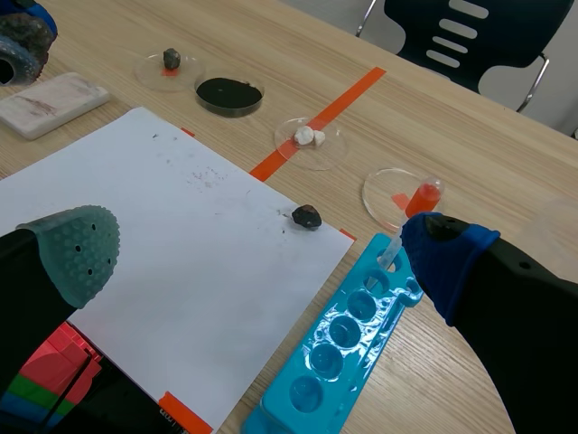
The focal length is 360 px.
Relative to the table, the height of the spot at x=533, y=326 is 8.7in.
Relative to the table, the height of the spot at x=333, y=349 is 2.8in.
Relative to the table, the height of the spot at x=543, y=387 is 8.5in.
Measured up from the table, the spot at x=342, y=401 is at 2.7in.
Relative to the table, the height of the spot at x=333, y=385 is 2.8in.
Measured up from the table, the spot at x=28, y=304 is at 7.8in.
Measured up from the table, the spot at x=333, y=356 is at 2.7in.
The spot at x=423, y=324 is 0.0in above the table.
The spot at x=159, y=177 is 0.0in above the table.
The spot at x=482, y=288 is 8.4in above the table.
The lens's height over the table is 11.1in.
